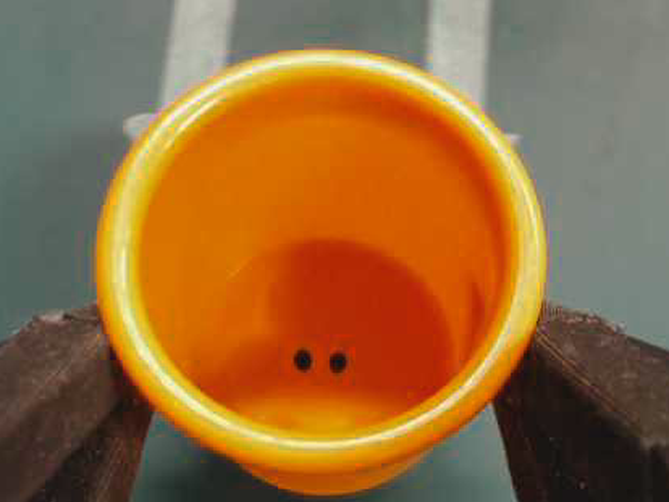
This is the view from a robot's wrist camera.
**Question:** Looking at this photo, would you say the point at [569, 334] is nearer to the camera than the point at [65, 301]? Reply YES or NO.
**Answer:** YES.

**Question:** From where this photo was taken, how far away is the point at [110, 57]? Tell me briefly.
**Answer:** Estimated at 21.0 cm.

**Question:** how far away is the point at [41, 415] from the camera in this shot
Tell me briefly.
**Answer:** Roughly 11.0 cm from the viewpoint.

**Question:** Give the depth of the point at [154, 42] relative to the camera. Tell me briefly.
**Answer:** I'd say 21.1 cm.

